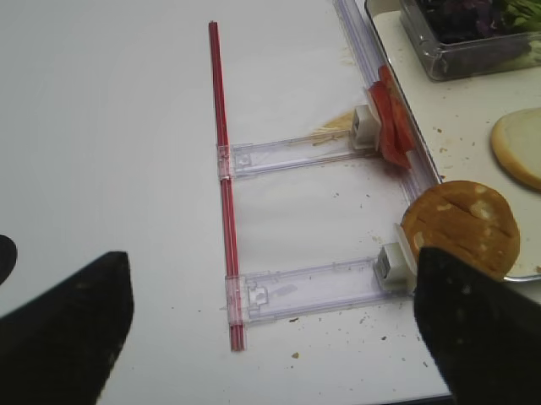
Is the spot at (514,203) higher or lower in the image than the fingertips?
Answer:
higher
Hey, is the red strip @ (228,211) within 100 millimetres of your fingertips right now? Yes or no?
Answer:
no
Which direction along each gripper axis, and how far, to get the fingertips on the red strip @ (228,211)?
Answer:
left: 33 millimetres; down: 71 millimetres; forward: 197 millimetres
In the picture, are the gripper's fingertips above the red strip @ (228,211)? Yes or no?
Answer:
no
